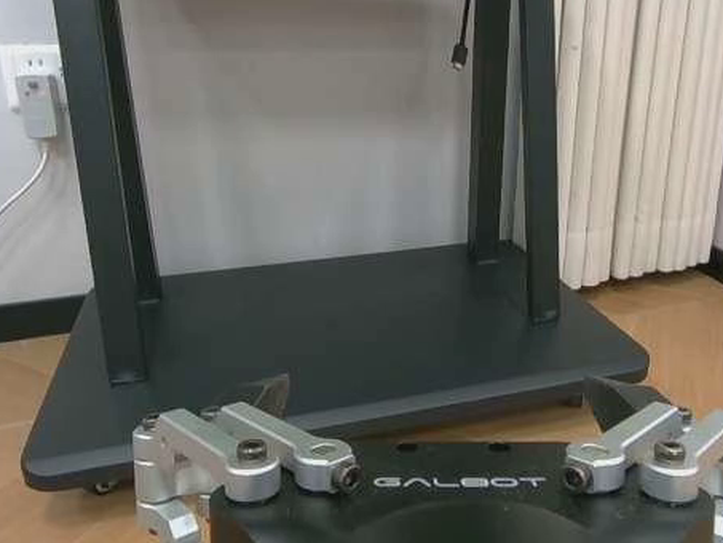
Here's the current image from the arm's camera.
Checking: how far is the point at column 599, row 286 from my camera right now? [millimetres] Reply in plain English.
That's 1113 millimeters.
Please report the distance between the lens and the point at column 581, row 95. [millimetres] Reply in plain English.
That's 928 millimeters.
What's the spatial distance between the flat base plate at pixel column 337, row 336 and the point at column 318, row 358? [millimetres] Reply in plain English.
They're about 57 millimeters apart.
depth check: the point at column 442, row 51 vs the point at column 318, row 358, which is farther
Reply in plain English.
The point at column 442, row 51 is further away.
The flat base plate at pixel column 337, row 336: more than 400 millimeters from the lens or not?
Yep.
How far does the camera sit from the point at column 286, row 302? [millimetres] Reply in plain English.
The depth is 911 millimeters.
What's the camera's distance to the point at column 340, row 332? [millimetres] Reply in plain English.
It's about 827 millimeters away.
